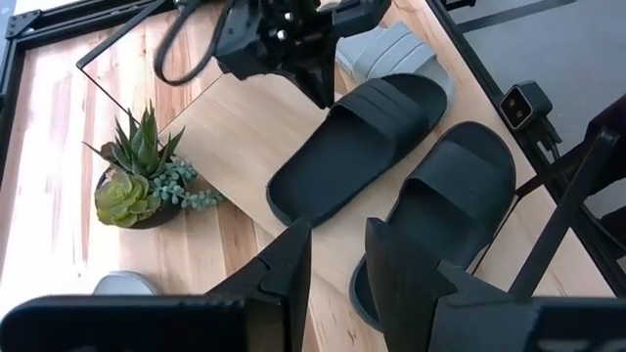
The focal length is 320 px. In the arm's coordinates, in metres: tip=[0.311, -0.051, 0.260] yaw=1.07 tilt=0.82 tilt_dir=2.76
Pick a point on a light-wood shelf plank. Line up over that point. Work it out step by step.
Light-wood shelf plank: pixel (236, 138)
Spot straight below the gripper: (354, 297)
Error right in the image ≈ -0.141 m
Error up in the image ≈ 0.197 m
Image right, in the arm's axes = (cos(yaw), sin(yaw)) = (cos(1.07), sin(1.07)) = (0.480, 0.877)
Image up, in the arm's axes = (-sin(yaw), cos(yaw)) = (-0.877, 0.480)
Move = error right × image right + error up × image up = -0.141 × (0.480, 0.877) + 0.197 × (-0.877, 0.480) = (-0.240, -0.029) m
Target = tip + move = (0.311, -0.051) + (-0.240, -0.029) = (0.071, -0.080) m
Distance to move = √((-0.240)² + (-0.029)²) = 0.242 m
Lined up to begin with (within 0.02 m)? 0.242 ≥ 0.02, so no
